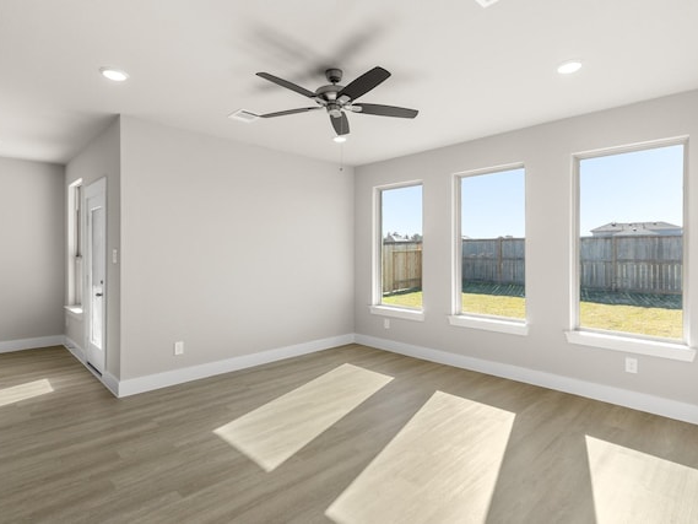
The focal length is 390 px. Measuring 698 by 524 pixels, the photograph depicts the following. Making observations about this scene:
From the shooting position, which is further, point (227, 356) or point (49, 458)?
point (227, 356)

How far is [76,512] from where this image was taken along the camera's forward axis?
205 centimetres

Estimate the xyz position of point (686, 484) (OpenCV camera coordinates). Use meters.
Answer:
(1.96, 1.29, 2.24)

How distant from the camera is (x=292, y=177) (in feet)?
16.7

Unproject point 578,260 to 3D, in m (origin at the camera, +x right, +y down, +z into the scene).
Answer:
(2.24, -0.01, 3.78)

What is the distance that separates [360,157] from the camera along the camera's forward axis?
530 cm

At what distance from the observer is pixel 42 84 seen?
3012 millimetres

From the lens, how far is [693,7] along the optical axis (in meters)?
2.04

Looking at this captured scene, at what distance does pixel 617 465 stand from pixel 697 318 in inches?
58.4

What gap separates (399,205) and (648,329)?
10.4 feet

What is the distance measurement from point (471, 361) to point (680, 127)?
9.48 ft

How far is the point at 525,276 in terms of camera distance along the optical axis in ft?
13.4

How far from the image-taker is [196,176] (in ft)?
13.8

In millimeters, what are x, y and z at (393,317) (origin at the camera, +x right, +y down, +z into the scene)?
(607, 755, 5353)

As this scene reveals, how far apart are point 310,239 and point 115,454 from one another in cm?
329

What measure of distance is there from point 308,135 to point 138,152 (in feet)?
5.55

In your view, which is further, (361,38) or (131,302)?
(131,302)

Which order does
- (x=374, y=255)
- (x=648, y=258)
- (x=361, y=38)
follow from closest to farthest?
(x=361, y=38) < (x=648, y=258) < (x=374, y=255)

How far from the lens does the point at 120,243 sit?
3.71m

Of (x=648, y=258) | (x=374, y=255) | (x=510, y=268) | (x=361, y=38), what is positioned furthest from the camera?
(x=374, y=255)

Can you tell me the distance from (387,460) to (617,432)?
1.79 metres

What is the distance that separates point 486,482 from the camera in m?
2.28
